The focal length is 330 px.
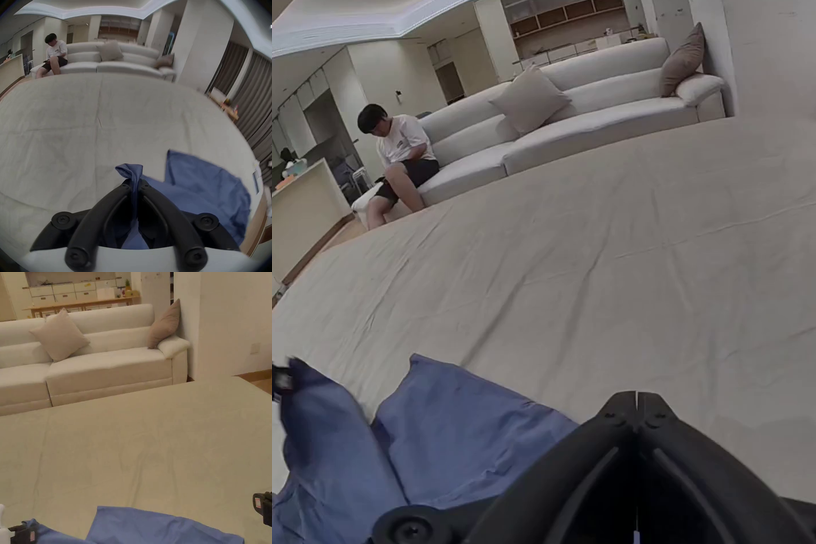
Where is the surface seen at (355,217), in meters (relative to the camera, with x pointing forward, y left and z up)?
(4.386, 2.839, 0.751)

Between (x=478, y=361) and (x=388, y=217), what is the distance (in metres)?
2.204

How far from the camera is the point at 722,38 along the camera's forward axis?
1175mm

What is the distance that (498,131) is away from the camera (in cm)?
230.6

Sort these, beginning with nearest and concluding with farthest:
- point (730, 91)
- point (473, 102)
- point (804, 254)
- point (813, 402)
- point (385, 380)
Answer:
point (813, 402) → point (804, 254) → point (385, 380) → point (730, 91) → point (473, 102)

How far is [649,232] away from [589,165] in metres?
0.411

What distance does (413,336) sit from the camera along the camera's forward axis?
19.73 inches

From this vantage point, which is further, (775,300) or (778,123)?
(778,123)

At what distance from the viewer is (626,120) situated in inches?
63.22

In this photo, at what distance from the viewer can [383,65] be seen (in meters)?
4.544

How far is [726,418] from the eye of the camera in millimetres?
223

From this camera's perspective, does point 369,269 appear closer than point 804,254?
No

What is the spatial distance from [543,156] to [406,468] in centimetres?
176.6

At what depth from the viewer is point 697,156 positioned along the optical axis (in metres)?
0.626

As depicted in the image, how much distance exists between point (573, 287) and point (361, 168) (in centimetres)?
600.6

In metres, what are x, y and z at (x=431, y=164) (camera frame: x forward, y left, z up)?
(2.350, 0.886, 0.785)

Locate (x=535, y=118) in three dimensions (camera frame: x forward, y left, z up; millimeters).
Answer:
(2093, 104, 1040)

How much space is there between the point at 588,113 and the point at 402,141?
4.699ft

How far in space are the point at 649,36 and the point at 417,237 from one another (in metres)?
3.577

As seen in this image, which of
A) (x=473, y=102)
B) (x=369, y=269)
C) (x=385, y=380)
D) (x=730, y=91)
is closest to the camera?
(x=385, y=380)

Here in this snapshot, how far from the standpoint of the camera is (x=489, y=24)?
181.23 inches

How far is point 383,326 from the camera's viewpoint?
1.858 ft

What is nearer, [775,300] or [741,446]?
[741,446]
